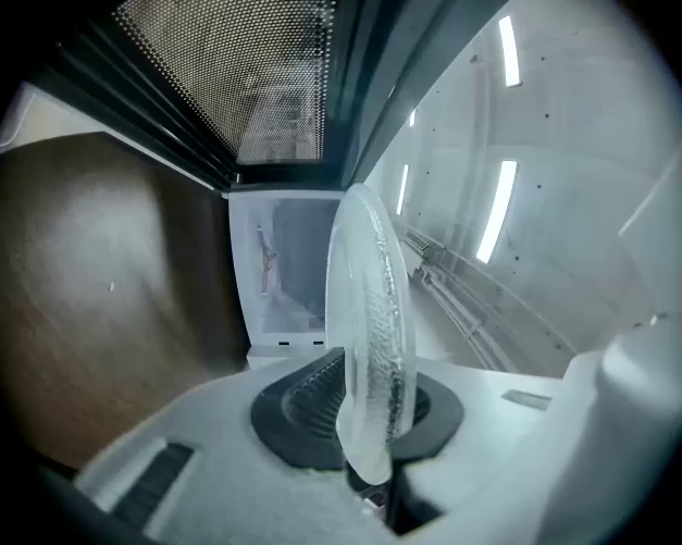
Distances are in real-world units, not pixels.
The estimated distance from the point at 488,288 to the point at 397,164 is 4.1 m.
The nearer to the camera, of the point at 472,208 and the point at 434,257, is the point at 472,208.
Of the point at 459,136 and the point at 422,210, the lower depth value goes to the point at 459,136.
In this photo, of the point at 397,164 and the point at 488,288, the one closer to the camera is the point at 488,288.
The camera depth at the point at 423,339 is 2.2 m.
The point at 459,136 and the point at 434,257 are 2.6 m apart.
